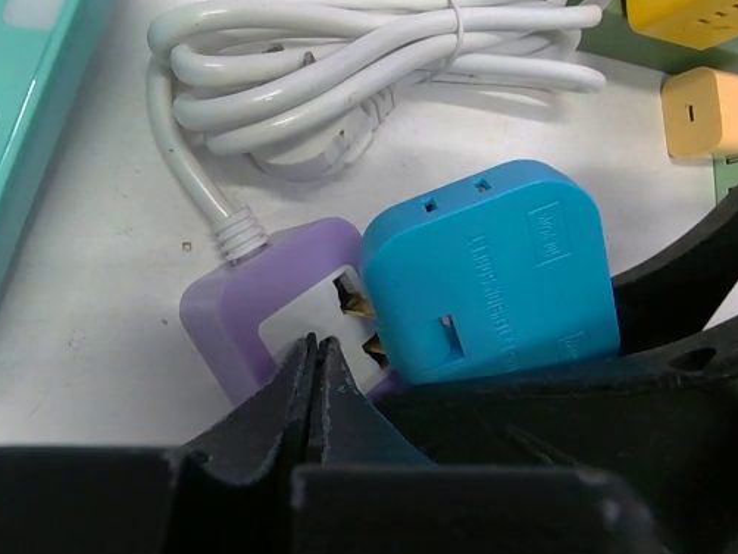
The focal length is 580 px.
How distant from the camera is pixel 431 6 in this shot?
7.07 inches

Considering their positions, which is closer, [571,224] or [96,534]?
[96,534]

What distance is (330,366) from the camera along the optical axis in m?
0.119

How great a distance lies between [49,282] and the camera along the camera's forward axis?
145mm

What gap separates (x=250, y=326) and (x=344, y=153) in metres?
0.067

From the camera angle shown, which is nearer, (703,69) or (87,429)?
(87,429)

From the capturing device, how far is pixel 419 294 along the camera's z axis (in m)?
0.132

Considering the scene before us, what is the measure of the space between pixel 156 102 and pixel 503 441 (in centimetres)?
13.1

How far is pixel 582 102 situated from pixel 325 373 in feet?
0.700

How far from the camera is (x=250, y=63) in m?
0.152

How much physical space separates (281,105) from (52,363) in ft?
0.296

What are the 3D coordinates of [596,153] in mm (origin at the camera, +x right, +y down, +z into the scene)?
(105, -57, 272)

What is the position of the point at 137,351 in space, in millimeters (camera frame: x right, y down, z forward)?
(-64, 21, 156)

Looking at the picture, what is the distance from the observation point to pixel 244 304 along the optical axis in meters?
0.141

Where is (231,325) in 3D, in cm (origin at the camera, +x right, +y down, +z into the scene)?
(-3.4, 1.2, 13.9)

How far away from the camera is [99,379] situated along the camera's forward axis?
0.493 ft

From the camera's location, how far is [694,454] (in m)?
0.125

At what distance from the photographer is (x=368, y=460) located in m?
0.075

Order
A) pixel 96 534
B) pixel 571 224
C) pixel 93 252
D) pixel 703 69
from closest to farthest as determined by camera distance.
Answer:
pixel 96 534, pixel 571 224, pixel 93 252, pixel 703 69

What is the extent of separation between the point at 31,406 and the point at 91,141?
2.82 inches

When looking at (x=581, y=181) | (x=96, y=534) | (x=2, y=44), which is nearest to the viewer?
(x=96, y=534)

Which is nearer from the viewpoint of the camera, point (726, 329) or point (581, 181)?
point (726, 329)

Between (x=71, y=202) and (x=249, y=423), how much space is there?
96 mm
